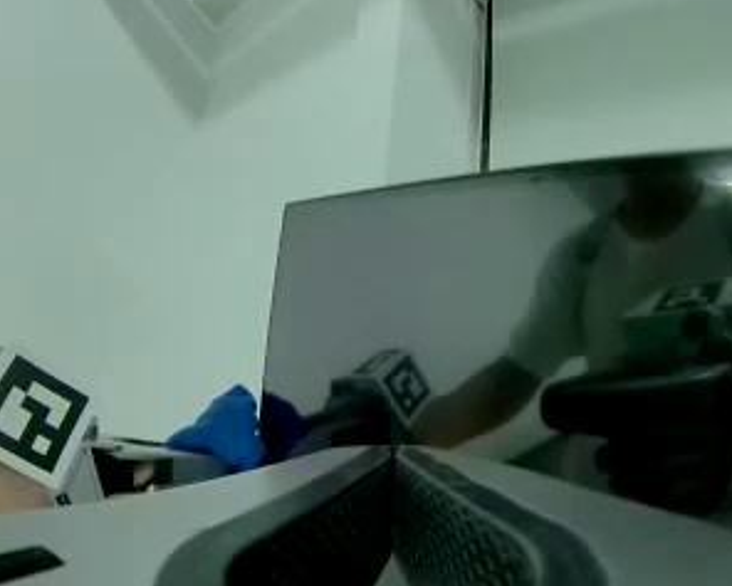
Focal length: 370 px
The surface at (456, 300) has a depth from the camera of 6.6 inches.
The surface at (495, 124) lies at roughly 22.6 inches from the camera.
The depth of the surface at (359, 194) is 8.9 inches.
